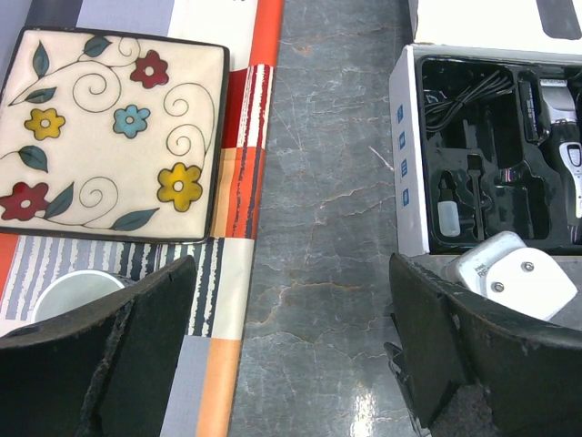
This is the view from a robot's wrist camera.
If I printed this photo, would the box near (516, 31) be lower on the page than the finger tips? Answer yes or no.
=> No
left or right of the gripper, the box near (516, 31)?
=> right
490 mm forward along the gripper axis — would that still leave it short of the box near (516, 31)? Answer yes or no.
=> No
